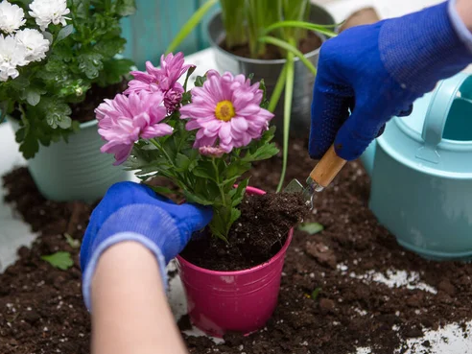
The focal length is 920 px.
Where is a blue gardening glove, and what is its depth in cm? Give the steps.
Position in the image: (138, 226)
Opposite edges: (82, 244), (209, 208)
Span in the image = sqrt((209 - 82)^2 + (244 - 208)^2) = 132 px
True span: about 12.4 cm
Depth = focal length * true span / span in the image = 920 * 12.4 / 132 = 86.4 cm
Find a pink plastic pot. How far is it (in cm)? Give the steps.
Position in the image: (232, 293)
Opposite edges: (190, 314), (282, 270)
Span in the image = sqrt((282 - 190)^2 + (314 - 270)^2) = 102 px
True span: about 11.1 cm
Depth = focal length * true span / span in the image = 920 * 11.1 / 102 = 100.1 cm
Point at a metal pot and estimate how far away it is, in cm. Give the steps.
Position in the image: (274, 71)
Opposite edges: (208, 23), (312, 100)
Span in the image = sqrt((312 - 208)^2 + (100 - 23)^2) = 129 px
True span: about 17.9 cm
Depth = focal length * true span / span in the image = 920 * 17.9 / 129 = 127.7 cm
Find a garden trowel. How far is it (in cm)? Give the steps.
Position in the image: (318, 177)
Opposite edges: (285, 192), (340, 157)
Span in the image = sqrt((340 - 285)^2 + (192 - 157)^2) = 65 px
True span: about 6.7 cm
Depth = focal length * true span / span in the image = 920 * 6.7 / 65 = 94.8 cm
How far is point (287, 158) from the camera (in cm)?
127.0
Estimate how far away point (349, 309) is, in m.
1.08
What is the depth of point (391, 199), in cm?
113.0
